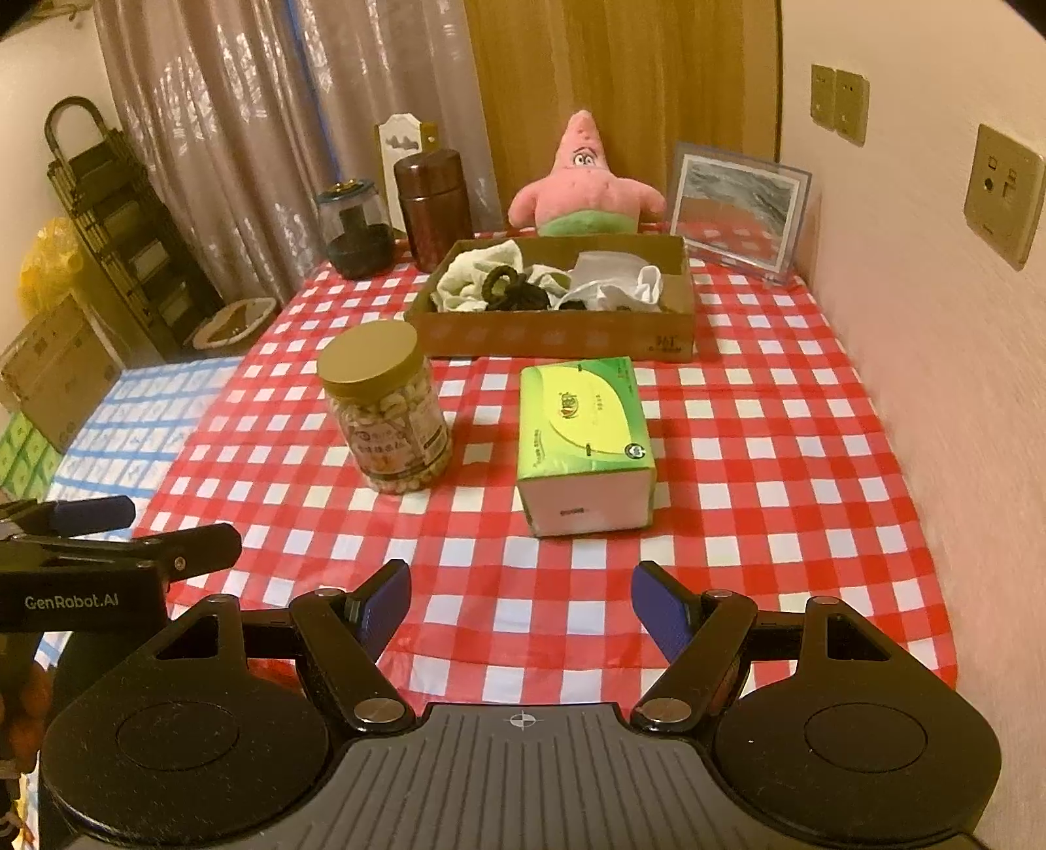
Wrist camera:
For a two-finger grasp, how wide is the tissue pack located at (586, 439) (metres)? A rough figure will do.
0.10 metres
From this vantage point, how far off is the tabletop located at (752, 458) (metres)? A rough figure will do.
0.42 metres
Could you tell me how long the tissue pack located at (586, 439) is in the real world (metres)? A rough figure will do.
0.15 metres
